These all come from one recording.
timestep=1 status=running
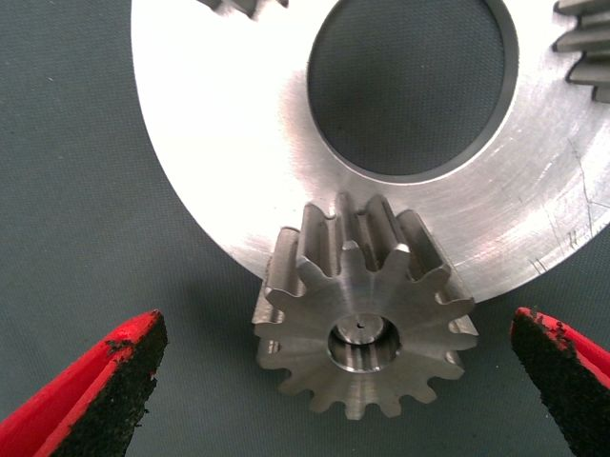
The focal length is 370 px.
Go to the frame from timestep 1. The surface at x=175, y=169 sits 98 mm from the camera.
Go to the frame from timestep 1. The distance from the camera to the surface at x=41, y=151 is 107 mm.
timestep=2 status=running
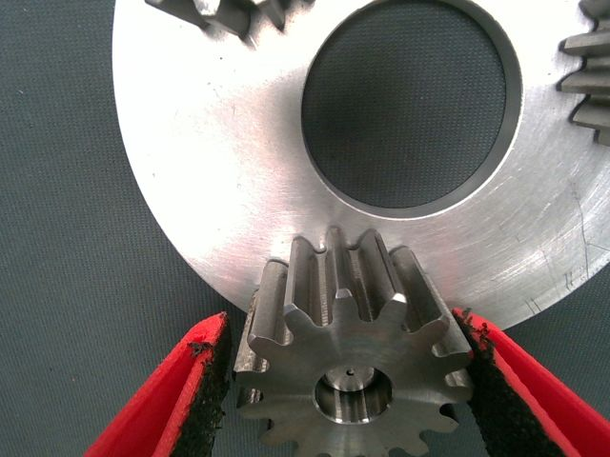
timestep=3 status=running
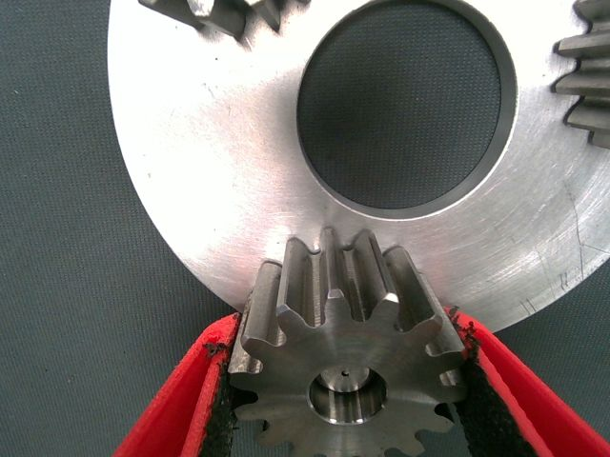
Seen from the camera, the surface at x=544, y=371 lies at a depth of 120 mm.
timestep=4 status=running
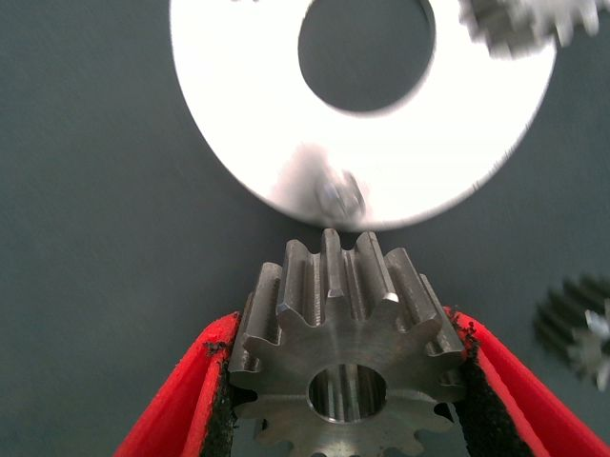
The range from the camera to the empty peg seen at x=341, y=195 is 143 mm.
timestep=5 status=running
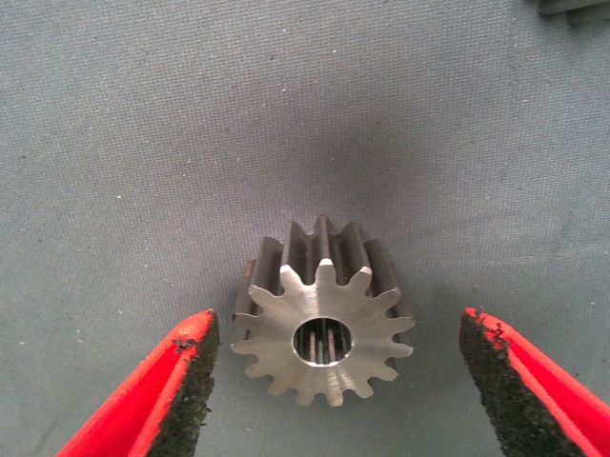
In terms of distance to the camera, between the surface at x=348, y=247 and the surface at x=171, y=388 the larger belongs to the surface at x=348, y=247.
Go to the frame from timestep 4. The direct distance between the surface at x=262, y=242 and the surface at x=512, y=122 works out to 108 mm.
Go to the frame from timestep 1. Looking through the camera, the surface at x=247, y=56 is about 86 mm away.
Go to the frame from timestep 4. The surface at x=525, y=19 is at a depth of 104 mm.
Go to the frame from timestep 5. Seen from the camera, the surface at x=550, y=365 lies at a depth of 69 mm.
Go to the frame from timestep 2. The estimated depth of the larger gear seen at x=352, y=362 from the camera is 75 mm.
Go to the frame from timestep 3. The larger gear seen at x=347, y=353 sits 71 mm from the camera.
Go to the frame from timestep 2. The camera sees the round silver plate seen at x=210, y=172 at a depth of 89 mm.
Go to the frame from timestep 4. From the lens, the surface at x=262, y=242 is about 155 mm away.
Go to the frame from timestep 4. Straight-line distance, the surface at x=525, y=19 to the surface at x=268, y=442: 131 mm.
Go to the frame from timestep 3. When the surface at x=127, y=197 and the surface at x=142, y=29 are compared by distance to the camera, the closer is the surface at x=142, y=29.
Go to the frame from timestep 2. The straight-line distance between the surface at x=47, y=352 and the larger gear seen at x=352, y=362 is 108 mm.
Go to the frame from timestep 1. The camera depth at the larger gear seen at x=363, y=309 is 78 mm.
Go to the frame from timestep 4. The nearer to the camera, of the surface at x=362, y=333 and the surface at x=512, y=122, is the surface at x=362, y=333.
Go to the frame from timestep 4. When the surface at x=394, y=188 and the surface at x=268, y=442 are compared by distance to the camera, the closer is the surface at x=268, y=442.
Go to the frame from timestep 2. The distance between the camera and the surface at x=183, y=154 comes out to 87 mm.
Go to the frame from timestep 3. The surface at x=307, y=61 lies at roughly 80 mm from the camera.
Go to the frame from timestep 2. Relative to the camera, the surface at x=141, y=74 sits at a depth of 80 mm.
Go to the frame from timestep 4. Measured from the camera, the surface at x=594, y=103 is 141 mm away.
